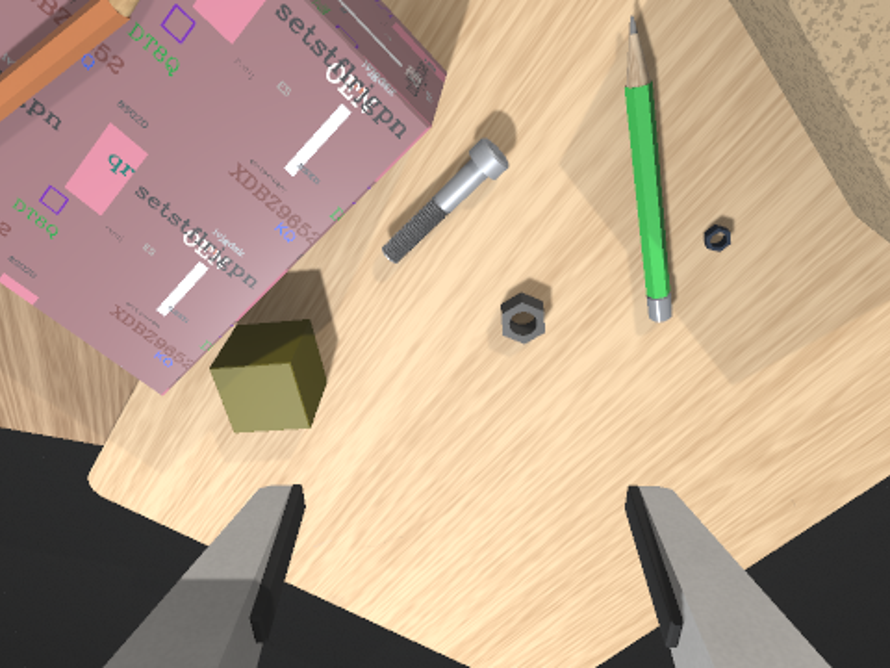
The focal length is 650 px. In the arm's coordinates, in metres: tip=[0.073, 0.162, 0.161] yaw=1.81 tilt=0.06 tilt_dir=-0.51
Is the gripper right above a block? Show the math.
Block: at (269, 375)
Spot straight below the gripper: (478, 188)
Gap right in the picture ~ -0.091 m
Gap up in the picture ~ -0.072 m
Picture right, in the arm's axes = (cos(yaw), sin(yaw)) = (cos(1.81), sin(1.81)) = (-0.237, 0.972)
Picture up, in the arm's axes = (-sin(yaw), cos(yaw)) = (-0.972, -0.237)
Move = gap right * picture right + gap up * picture up = -0.091 * (-0.237, 0.972) + (-0.072) * (-0.972, -0.237) = (0.092, -0.071) m
New position = tip + move = (0.073, 0.162) + (0.092, -0.071) = (0.165, 0.091) m
Distance to move = sqrt(0.092**2 + (-0.071)**2) = 0.116 m
Lined up (within 0.02 m)? 0.116 >= 0.02, so no
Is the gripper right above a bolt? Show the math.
Bolt: at (447, 197)
Spot straight below the gripper: (478, 188)
Gap right in the picture ~ -0.012 m
Gap up in the picture ~ 0.000 m
Picture right, in the arm's axes = (cos(yaw), sin(yaw)) = (cos(1.81), sin(1.81)) = (-0.237, 0.972)
Picture up, in the arm's axes = (-sin(yaw), cos(yaw)) = (-0.972, -0.237)
Move = gap right * picture right + gap up * picture up = -0.012 * (-0.237, 0.972) + 0.000 * (-0.972, -0.237) = (0.003, -0.012) m
New position = tip + move = (0.073, 0.162) + (0.003, -0.012) = (0.076, 0.150) m
Distance to move = sqrt(0.003**2 + (-0.012)**2) = 0.012 m
Lined up (within 0.02 m)? 0.012 < 0.02, so yes
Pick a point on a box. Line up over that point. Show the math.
Box: at (139, 151)
Spot straight below the gripper: (478, 188)
Gap right in the picture ~ -0.097 m
Gap up in the picture ~ 0.039 m
Picture right, in the arm's axes = (cos(yaw), sin(yaw)) = (cos(1.81), sin(1.81)) = (-0.237, 0.972)
Picture up, in the arm's axes = (-sin(yaw), cos(yaw)) = (-0.972, -0.237)
Move = gap right * picture right + gap up * picture up = -0.097 * (-0.237, 0.972) + 0.039 * (-0.972, -0.237) = (-0.015, -0.104) m
New position = tip + move = (0.073, 0.162) + (-0.015, -0.104) = (0.058, 0.058) m
Distance to move = sqrt((-0.015)**2 + (-0.104)**2) = 0.105 m
Lined up before moving (within 0.02 m)? 0.105 >= 0.02, so no
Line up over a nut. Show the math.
Nut: at (525, 329)
Spot straight below the gripper: (478, 188)
Gap right in the picture ~ 0.023 m
Gap up in the picture ~ -0.066 m
Picture right, in the arm's axes = (cos(yaw), sin(yaw)) = (cos(1.81), sin(1.81)) = (-0.237, 0.972)
Picture up, in the arm's axes = (-sin(yaw), cos(yaw)) = (-0.972, -0.237)
Move = gap right * picture right + gap up * picture up = 0.023 * (-0.237, 0.972) + (-0.066) * (-0.972, -0.237) = (0.059, 0.038) m
New position = tip + move = (0.073, 0.162) + (0.059, 0.038) = (0.132, 0.200) m
Distance to move = sqrt(0.059**2 + 0.038**2) = 0.070 m
Lined up before moving (within 0.02 m)? 0.070 >= 0.02, so no
